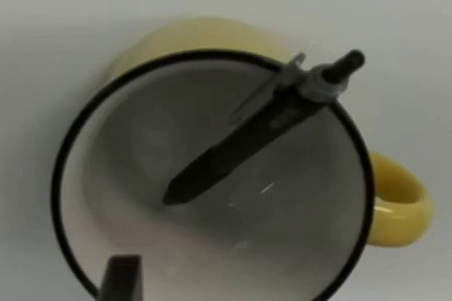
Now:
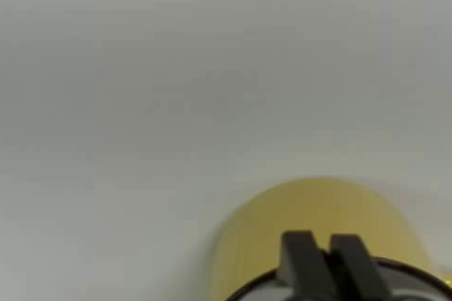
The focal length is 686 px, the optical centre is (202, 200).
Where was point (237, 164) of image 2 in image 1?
out of view
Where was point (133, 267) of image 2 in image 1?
[15, 97]
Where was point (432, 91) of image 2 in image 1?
out of view
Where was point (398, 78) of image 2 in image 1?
out of view
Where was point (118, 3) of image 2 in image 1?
out of view
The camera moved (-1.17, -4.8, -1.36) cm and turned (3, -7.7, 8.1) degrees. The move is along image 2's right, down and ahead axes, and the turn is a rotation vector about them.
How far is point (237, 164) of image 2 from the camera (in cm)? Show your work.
Same point in image 1: out of view, so can't triangulate
Estimated depth ~ 27.9 cm
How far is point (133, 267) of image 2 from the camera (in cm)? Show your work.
Same point in image 1: (15, 97)
Lens distortion: small
Without the rotation = (15, 97) rotated by (-3, 7.7, -8.1) degrees = (102, 156)
Disparity in y = 156 - 267 = -111 px
Pixels from centre = 156 - 200 = -44 px
Depth = (focal length * move down - pixels from centre * move ahead) / disparity = (686 * (-4.8) - (-44) * (-1.36)) / (-111) = (-3292.8 - 59.84) / (-111) = -3352.64 / (-111) = 30.2 cm
